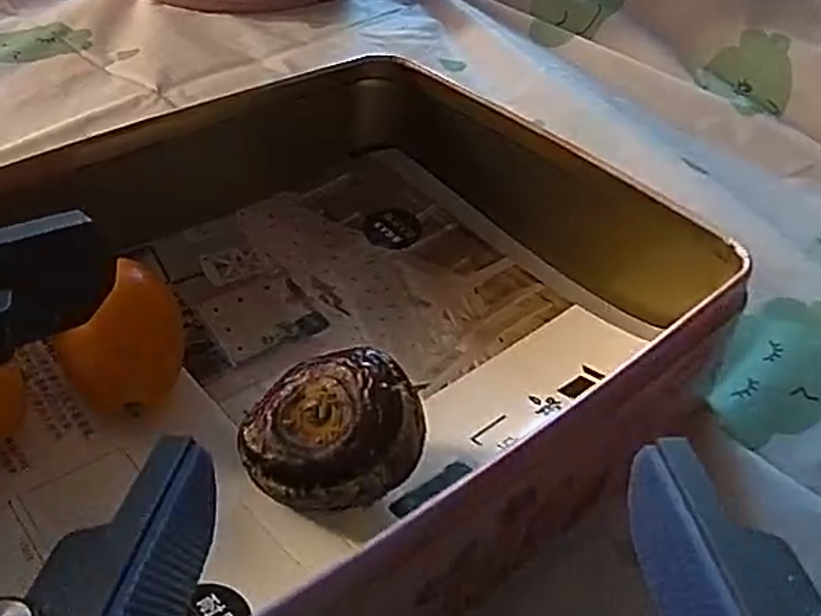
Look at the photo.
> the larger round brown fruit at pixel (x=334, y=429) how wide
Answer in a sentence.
The estimated width of the larger round brown fruit at pixel (x=334, y=429) is 1.6 inches.
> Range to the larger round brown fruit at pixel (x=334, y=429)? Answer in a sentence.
The distance between the lens and the larger round brown fruit at pixel (x=334, y=429) is 6.9 inches.
